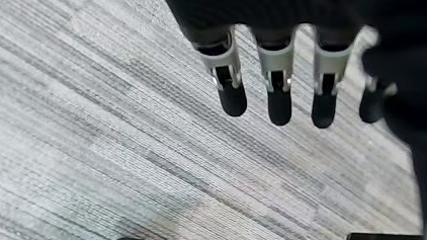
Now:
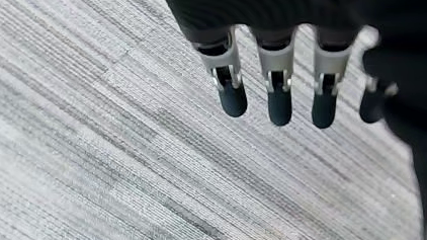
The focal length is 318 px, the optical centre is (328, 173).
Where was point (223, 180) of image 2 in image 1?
[204, 132]
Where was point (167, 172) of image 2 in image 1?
[146, 126]
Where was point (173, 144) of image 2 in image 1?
[149, 96]
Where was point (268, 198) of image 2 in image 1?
[250, 149]
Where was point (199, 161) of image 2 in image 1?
[178, 113]
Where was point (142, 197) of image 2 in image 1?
[123, 152]
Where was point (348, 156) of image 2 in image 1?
hidden
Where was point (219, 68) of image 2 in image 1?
on the gripper
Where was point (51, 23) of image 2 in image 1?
out of view
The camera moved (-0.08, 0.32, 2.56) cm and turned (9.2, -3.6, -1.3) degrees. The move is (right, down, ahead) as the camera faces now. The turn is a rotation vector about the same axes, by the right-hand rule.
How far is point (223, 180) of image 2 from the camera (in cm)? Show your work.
In image 1: (204, 132)
Lens distortion: small
Without the rotation = (204, 132) rotated by (-9.2, 3.6, 1.3) degrees = (228, 181)
Parallax in x = 228 - 223 = 5 px, too small to triangulate
Depth by eye ≈ 56.4 cm
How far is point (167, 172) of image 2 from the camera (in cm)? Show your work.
In image 1: (146, 126)
Lens distortion: small
Without the rotation = (146, 126) rotated by (-9.2, 3.6, 1.3) degrees = (174, 174)
Parallax in x = 174 - 167 = 7 px, too small to triangulate
Depth by eye ≈ 52.9 cm
